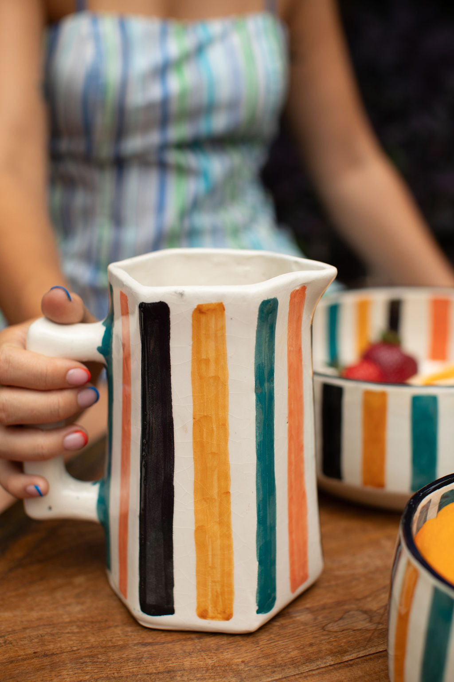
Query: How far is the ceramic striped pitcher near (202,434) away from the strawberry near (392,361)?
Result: ~244 millimeters.
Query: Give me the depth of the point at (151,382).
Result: ~406 millimeters.
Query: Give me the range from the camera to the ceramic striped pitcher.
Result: ~406 millimeters.
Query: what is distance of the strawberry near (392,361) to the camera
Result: ~614 millimeters.
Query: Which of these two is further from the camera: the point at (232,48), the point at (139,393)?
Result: The point at (232,48).
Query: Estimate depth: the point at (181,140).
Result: ~816 millimeters.
